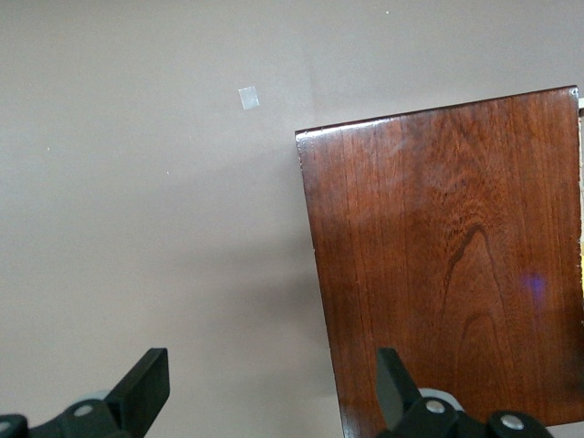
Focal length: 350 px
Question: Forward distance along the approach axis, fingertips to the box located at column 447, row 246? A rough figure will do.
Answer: about 173 millimetres

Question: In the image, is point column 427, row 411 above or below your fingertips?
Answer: below

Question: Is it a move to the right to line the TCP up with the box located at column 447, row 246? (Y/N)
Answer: Y

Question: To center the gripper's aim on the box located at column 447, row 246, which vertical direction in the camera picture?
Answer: up

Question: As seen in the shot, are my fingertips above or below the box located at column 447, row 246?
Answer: below

